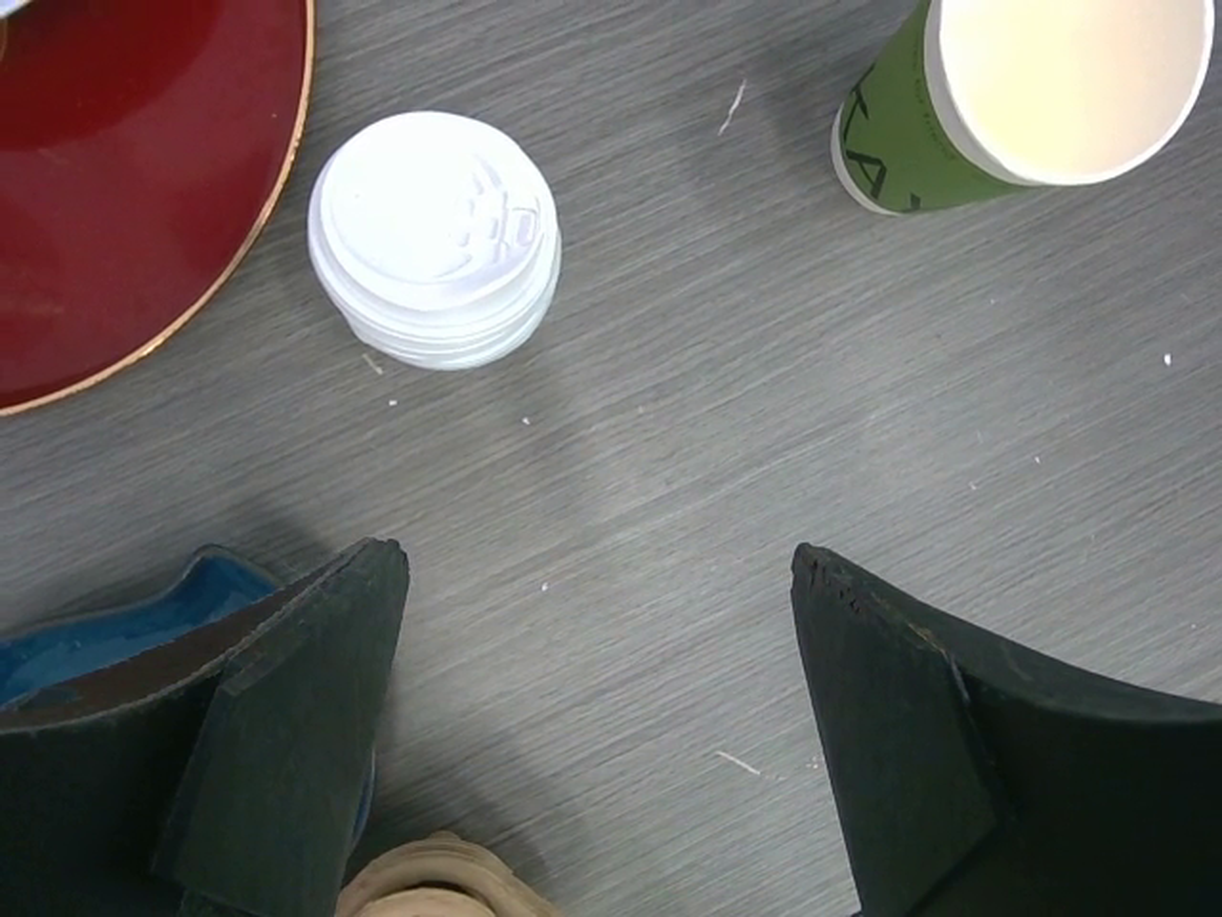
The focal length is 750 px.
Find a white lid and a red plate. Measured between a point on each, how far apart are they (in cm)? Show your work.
White lid: at (434, 205), depth ≈ 26.6 cm
Red plate: at (155, 113), depth ≈ 28.8 cm
Difference across the image ≈ 12.2 cm
Depth difference = 28.8 − 26.6 = 2.2 cm
Straight-line distance = √(difference across the image² + depth difference²) = √(12.2² + 2.2²) = 12.4 cm
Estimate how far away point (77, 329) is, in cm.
29.1
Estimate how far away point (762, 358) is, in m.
0.33
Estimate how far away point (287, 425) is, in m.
0.31
